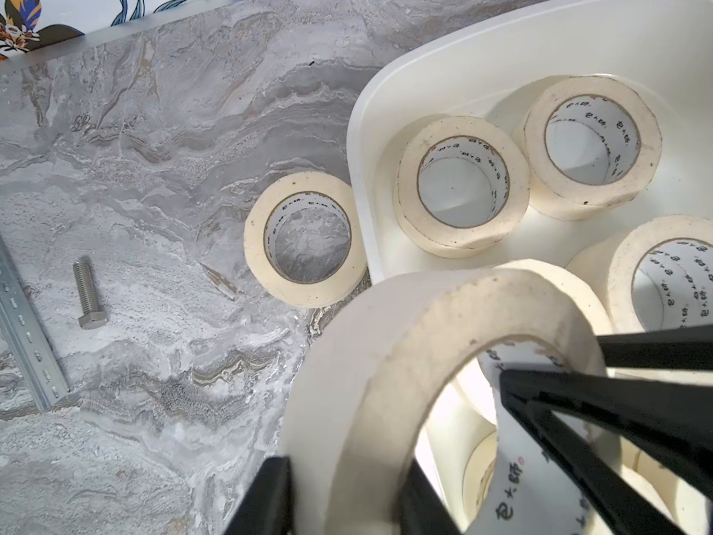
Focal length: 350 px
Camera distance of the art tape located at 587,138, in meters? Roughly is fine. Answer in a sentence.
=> The art tape located at 587,138 lies at roughly 0.34m from the camera.
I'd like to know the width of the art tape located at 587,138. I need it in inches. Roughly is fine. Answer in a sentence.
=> The physical width of the art tape located at 587,138 comes out to 5in.
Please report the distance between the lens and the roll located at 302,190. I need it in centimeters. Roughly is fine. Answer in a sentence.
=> The roll located at 302,190 has a depth from the camera of 32cm.
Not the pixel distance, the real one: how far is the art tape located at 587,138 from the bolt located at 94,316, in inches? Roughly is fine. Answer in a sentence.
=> The Euclidean distance from the art tape located at 587,138 to the bolt located at 94,316 measures 20in.
